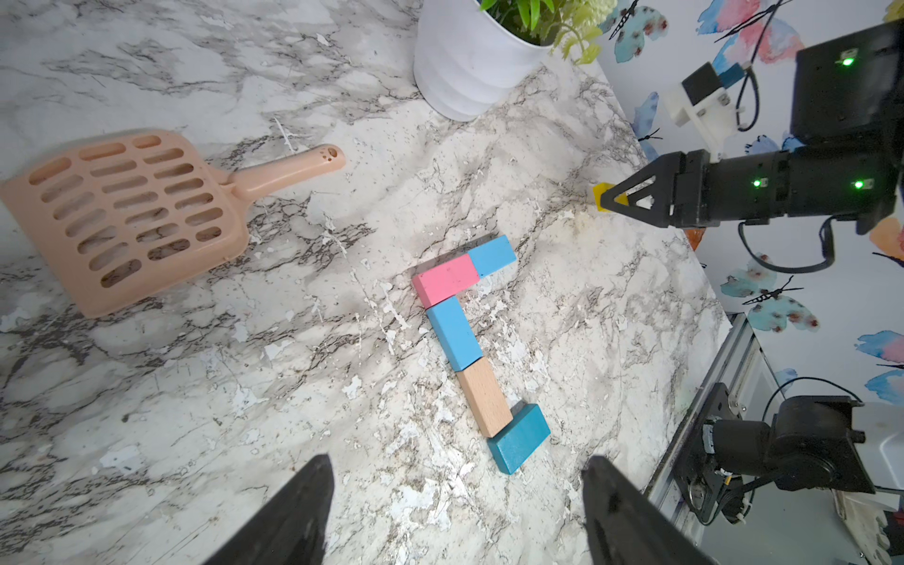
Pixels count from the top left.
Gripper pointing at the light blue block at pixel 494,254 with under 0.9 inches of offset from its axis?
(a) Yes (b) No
b
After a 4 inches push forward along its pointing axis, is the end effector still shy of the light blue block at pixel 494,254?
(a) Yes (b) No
a
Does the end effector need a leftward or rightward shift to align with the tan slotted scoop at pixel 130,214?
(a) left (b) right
a
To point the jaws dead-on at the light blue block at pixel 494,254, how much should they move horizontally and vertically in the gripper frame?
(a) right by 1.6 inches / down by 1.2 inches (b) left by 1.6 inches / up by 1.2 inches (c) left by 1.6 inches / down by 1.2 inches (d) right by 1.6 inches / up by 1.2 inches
a
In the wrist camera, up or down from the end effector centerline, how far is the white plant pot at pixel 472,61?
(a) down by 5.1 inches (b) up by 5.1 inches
b
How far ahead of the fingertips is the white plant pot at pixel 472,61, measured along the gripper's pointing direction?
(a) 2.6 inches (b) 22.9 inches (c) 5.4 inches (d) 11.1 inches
d
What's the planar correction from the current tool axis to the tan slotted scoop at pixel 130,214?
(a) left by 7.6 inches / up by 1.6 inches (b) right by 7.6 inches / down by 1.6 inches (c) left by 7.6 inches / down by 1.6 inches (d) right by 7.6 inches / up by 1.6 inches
a
